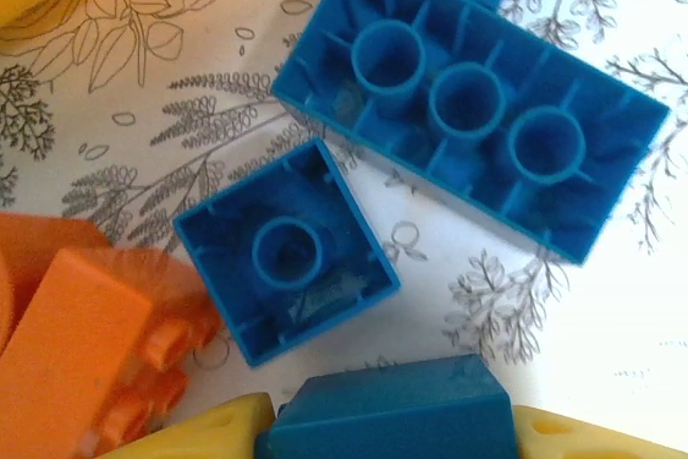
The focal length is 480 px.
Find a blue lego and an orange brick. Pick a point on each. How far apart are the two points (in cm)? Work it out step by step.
Blue lego: at (287, 255), depth: about 9.8 cm
Orange brick: at (81, 380), depth: about 7.9 cm
Gap across the image: about 3.7 cm
Depth gap = 9.8 - 7.9 = 1.9 cm
Straight-line distance = sqrt(gap across the image^2 + depth gap^2) = sqrt(3.7^2 + 1.9^2) = 4.2 cm
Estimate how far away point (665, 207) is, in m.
0.104
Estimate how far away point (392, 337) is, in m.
0.107
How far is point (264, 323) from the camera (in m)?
0.094
